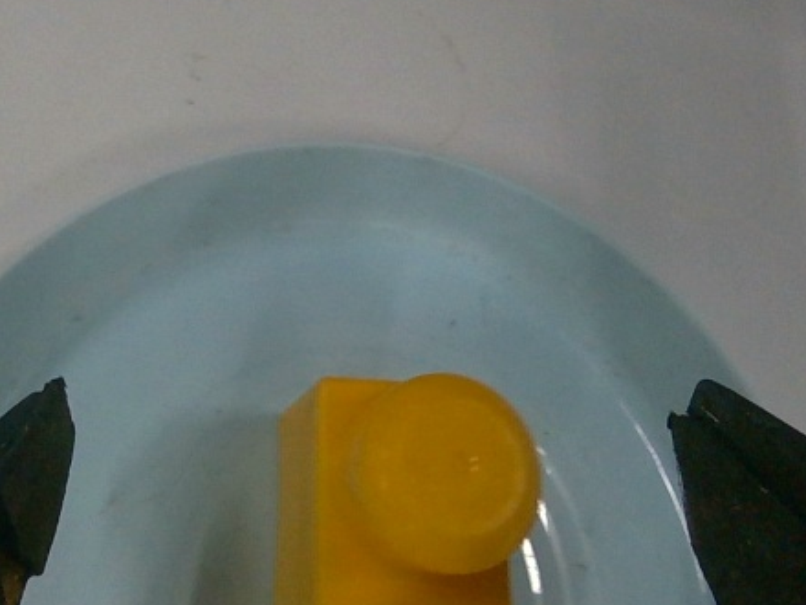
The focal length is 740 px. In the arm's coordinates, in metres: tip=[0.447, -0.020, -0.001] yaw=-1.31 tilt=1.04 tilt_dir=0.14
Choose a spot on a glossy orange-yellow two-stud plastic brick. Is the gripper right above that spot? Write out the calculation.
Glossy orange-yellow two-stud plastic brick: at (411, 521)
Going straight down, the gripper lands at: (372, 418)
Offset right in the image ≈ 0.005 m
Offset up in the image ≈ -0.014 m
Image right, in the arm's axes = (cos(yaw), sin(yaw)) = (cos(-1.31), sin(-1.31)) = (0.258, -0.966)
Image up, in the arm's axes = (-sin(yaw), cos(yaw)) = (0.966, 0.258)
Move = offset right · image right + offset up · image up = 0.005 · (0.258, -0.966) + (-0.014) · (0.966, 0.258) = (-0.012, -0.008) m
Goal = tip + move = (0.447, -0.020) + (-0.012, -0.008) = (0.435, -0.028) m
Length of the move = √((-0.012)² + (-0.008)²) = 0.014 m
Lined up (within 0.02 m)? 0.014 < 0.02, so yes
